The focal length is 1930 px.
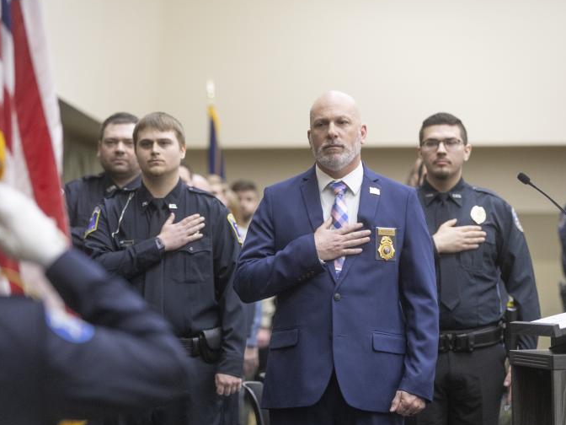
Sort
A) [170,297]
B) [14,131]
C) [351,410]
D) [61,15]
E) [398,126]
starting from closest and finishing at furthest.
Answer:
[14,131] → [351,410] → [170,297] → [61,15] → [398,126]

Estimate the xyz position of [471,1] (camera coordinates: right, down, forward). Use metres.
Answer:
(1.70, -1.90, 17.44)

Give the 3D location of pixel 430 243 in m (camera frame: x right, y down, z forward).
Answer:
(0.48, 0.10, 6.23)

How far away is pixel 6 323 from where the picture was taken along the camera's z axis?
251cm

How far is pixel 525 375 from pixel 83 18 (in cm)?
831

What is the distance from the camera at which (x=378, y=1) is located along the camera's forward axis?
17.7m

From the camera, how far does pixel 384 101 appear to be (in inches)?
690

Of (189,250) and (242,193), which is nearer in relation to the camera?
(189,250)

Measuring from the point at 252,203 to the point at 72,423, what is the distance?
11085 millimetres

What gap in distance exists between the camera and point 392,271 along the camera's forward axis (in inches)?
238

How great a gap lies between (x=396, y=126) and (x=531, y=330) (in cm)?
1205

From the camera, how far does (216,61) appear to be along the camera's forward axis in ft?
58.3

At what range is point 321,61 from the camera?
1765 centimetres

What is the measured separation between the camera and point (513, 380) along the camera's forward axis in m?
5.80

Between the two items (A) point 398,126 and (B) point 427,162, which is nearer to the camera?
(B) point 427,162

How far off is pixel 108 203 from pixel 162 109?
34.8 ft

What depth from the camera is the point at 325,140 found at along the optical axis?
631 centimetres

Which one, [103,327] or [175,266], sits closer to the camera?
[103,327]

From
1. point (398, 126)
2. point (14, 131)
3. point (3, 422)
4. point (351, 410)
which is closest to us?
point (3, 422)

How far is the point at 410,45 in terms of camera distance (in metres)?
17.6

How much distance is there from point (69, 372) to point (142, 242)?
4480 millimetres

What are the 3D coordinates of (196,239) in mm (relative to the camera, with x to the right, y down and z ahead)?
(-318, 98, 7111)

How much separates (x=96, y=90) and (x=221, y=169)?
1.94 m
